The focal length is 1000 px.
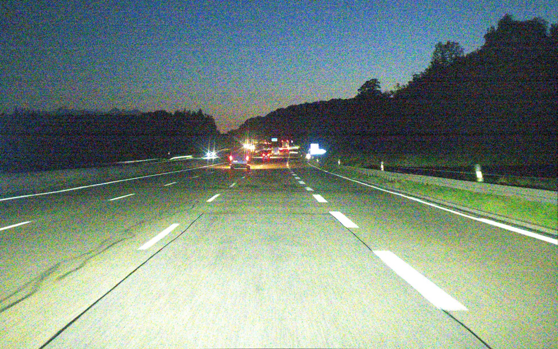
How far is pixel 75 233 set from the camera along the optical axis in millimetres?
20038

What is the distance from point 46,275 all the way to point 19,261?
6.16 feet

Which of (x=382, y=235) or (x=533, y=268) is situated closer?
(x=533, y=268)

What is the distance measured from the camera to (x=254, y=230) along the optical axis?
69.3ft

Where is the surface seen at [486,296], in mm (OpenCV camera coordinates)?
(2390, 1421, 11342)

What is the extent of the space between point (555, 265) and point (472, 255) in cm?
176

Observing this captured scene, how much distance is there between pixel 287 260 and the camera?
49.5ft

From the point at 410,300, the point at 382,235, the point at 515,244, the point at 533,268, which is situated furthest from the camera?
the point at 382,235

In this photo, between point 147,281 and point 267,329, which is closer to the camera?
point 267,329

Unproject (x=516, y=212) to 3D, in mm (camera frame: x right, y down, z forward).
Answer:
(6074, 1033, 25237)

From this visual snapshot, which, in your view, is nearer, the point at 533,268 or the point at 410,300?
the point at 410,300

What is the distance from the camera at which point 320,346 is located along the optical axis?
27.0 feet

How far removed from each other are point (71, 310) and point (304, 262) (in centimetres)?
534

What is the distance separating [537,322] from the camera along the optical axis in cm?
960

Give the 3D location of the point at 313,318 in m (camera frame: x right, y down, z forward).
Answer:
(0.35, 1.42, 9.66)

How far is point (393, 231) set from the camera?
69.4 ft

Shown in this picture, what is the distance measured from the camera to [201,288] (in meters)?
11.8

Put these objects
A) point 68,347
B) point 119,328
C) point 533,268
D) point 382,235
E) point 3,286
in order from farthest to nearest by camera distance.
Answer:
1. point 382,235
2. point 533,268
3. point 3,286
4. point 119,328
5. point 68,347

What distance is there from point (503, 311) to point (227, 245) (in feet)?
26.3

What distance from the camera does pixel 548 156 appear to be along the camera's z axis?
71.2 meters

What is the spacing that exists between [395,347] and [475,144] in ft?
213

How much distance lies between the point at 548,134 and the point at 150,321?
68.5m

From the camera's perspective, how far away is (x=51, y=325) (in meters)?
9.11
